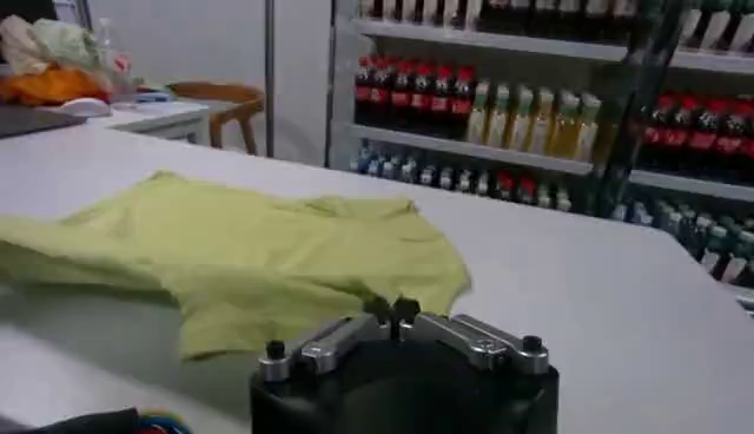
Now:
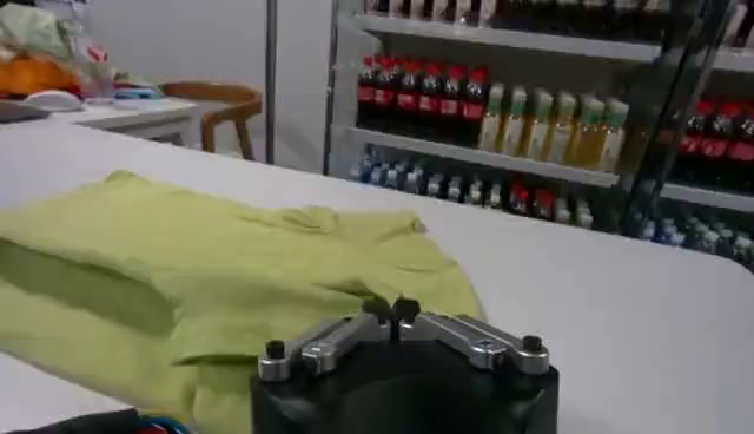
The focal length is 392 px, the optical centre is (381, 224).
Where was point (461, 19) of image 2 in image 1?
[448, 23]
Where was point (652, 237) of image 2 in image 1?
[623, 219]
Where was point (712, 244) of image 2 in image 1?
[676, 224]
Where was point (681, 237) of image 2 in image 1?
[649, 219]
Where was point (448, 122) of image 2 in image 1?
[438, 117]
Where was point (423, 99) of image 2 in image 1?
[415, 97]
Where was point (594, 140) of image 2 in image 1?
[570, 133]
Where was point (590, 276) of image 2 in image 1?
[548, 244]
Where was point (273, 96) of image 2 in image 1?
[273, 95]
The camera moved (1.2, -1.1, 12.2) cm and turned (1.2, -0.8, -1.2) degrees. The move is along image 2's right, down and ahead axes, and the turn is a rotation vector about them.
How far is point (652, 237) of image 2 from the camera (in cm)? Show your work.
Match in image 1: (623, 219)
Lens distortion: small
Without the rotation = (623, 219) rotated by (-1.2, 0.8, 1.2) degrees = (631, 232)
Parallax in x = 631 − 652 = -21 px
Pixels from centre = 631 − 381 = 250 px
Depth = (focal length × move right − pixels from centre × move ahead) ÷ parallax = (392 × 1.2 − 250 × 12.2) ÷ (-21) = (470.4 − 3050) ÷ (-21) = -2579.6 ÷ (-21) = 122.8 cm
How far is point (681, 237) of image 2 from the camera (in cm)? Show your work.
Match in image 1: (649, 219)
Lens distortion: small
Without the rotation = (649, 219) rotated by (-1.2, 0.8, 1.2) degrees = (657, 233)
Parallax in x = 657 − 681 = -24 px
Pixels from centre = 657 − 381 = 276 px
Depth = (focal length × move right − pixels from centre × move ahead) ÷ parallax = (392 × 1.2 − 276 × 12.2) ÷ (-24) = (470.4 − 3367.2) ÷ (-24) = -2896.8 ÷ (-24) = 120.7 cm
